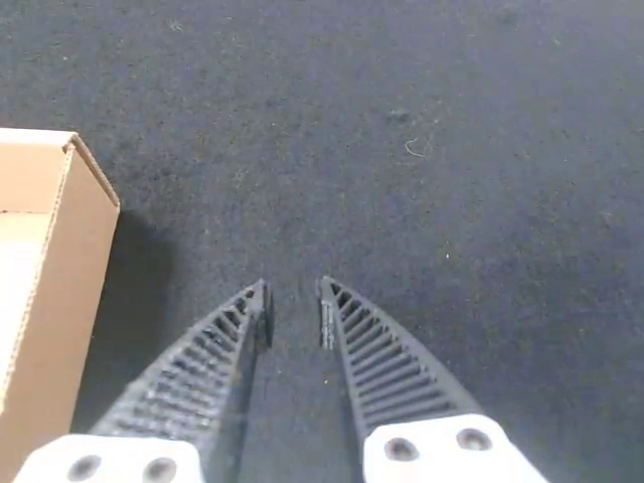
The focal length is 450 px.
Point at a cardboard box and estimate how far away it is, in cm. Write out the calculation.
Pixel: (58, 203)
Opposite edges: (59, 132), (59, 434)
Apparent size = 434 − 132 = 302 px
Real size ≈ 10.3 cm
Distance = focal length × real size / apparent size = 450 × 10.3 / 302 = 15.3 cm
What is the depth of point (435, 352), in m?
0.18
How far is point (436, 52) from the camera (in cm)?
25.6
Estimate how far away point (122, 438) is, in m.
0.08
